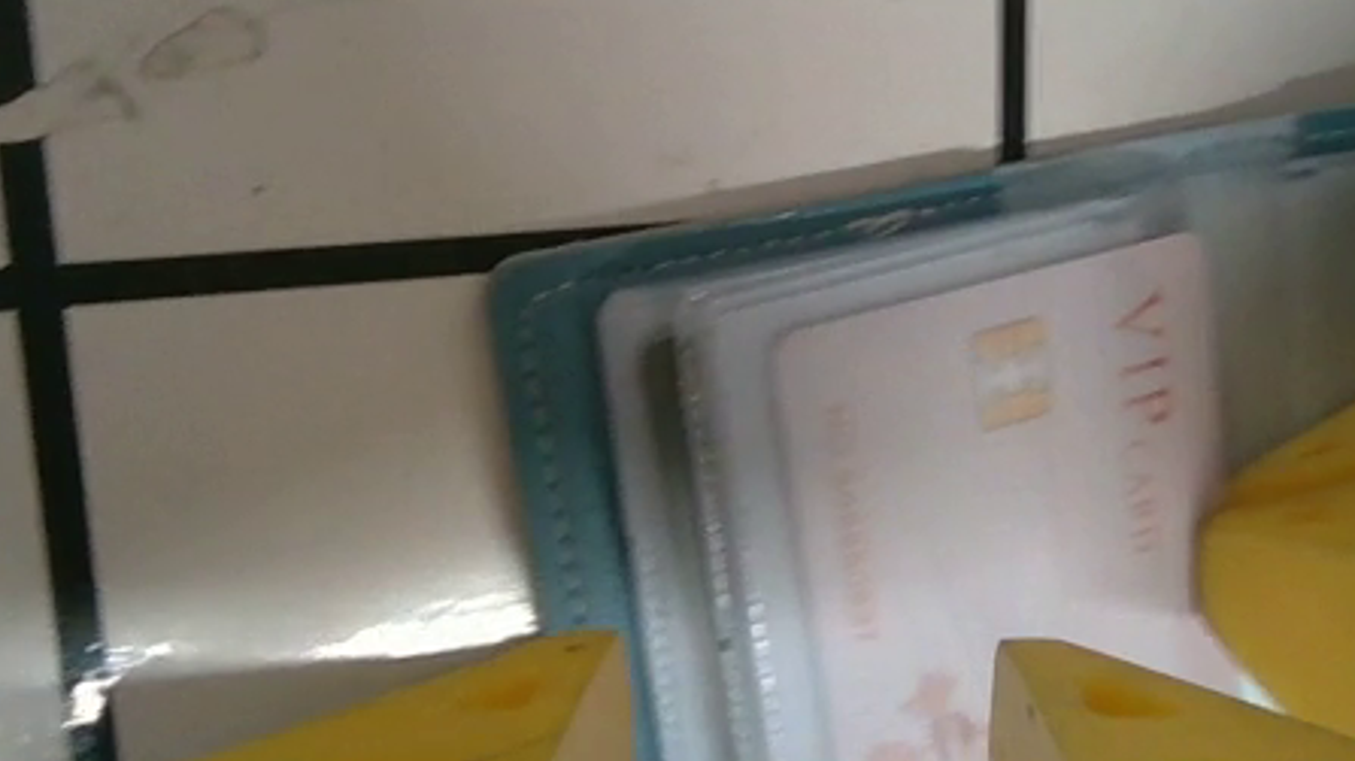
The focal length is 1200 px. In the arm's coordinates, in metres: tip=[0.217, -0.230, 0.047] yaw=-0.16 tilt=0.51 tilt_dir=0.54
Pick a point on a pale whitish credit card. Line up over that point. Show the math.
Pale whitish credit card: pixel (1004, 438)
Where the gripper would land: (686, 547)
Gap right in the image ≈ 0.036 m
Gap up in the image ≈ 0.008 m
Image right, in the arm's axes = (cos(yaw), sin(yaw)) = (cos(-0.16), sin(-0.16)) = (0.987, -0.159)
Image up, in the arm's axes = (-sin(yaw), cos(yaw)) = (0.159, 0.987)
Move = gap right × image right + gap up × image up = 0.036 × (0.987, -0.159) + 0.008 × (0.159, 0.987) = (0.037, 0.002) m
Goal = tip + move = (0.217, -0.230) + (0.037, 0.002) = (0.254, -0.228) m
Distance to move = √(0.037² + 0.002²) = 0.037 m
Lined up before moving (within 0.02 m)? 0.037 ≥ 0.02, so no
